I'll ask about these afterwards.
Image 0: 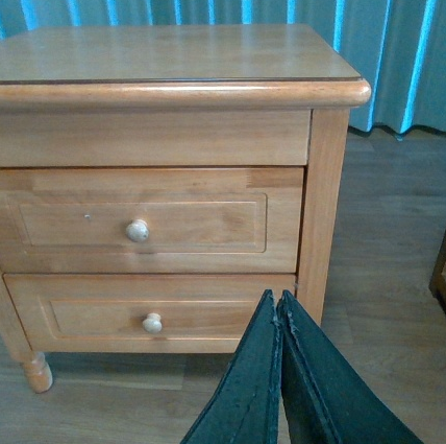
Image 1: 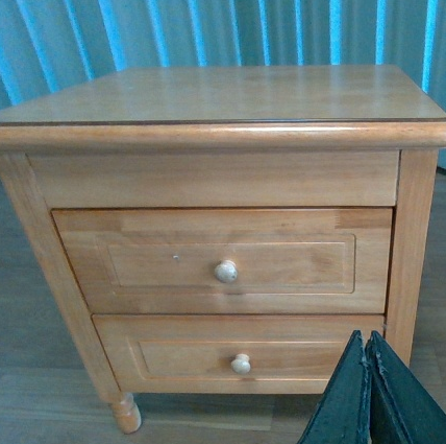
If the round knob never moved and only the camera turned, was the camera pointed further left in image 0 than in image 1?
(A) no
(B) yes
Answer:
(A) no
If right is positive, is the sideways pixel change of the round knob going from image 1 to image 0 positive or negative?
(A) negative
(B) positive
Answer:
(A) negative
